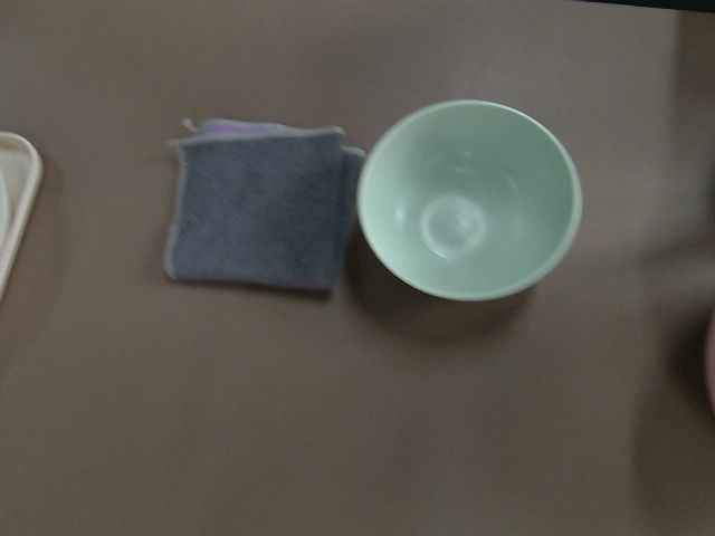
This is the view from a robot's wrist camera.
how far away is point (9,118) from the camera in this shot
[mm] 373 millimetres
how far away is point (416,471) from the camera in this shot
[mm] 327 millimetres
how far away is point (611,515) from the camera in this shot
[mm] 314 millimetres
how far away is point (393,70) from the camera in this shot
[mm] 384 millimetres
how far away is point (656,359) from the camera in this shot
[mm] 335 millimetres
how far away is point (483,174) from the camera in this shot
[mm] 352 millimetres
